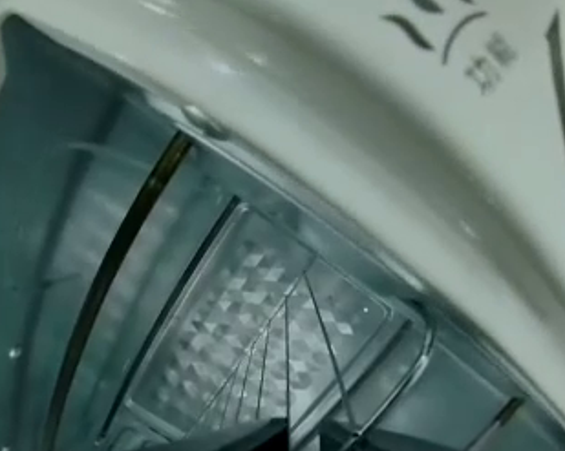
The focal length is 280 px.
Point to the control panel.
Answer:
(518, 11)

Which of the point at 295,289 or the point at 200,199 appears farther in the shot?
the point at 295,289

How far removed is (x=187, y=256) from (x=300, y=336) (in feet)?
0.470

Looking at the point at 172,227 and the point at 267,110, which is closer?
the point at 267,110

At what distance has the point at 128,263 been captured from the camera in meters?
0.228

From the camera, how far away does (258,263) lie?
273mm

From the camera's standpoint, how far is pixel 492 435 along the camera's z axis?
89 millimetres

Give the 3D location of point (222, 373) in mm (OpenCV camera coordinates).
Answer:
(-71, 163, 277)

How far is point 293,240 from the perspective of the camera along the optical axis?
27.1cm

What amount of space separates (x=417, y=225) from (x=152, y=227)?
23.4 cm

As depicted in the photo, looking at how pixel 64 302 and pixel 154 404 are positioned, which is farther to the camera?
pixel 154 404

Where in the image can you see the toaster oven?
(443, 11)

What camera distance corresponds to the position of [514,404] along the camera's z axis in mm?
89

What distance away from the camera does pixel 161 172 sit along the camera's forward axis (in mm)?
88

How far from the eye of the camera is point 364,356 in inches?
10.39

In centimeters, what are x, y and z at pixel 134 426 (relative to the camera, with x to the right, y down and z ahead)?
(-19.0, 23.6, 26.1)

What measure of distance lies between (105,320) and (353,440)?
25.1 cm

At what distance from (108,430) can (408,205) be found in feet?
1.228

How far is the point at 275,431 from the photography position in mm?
77
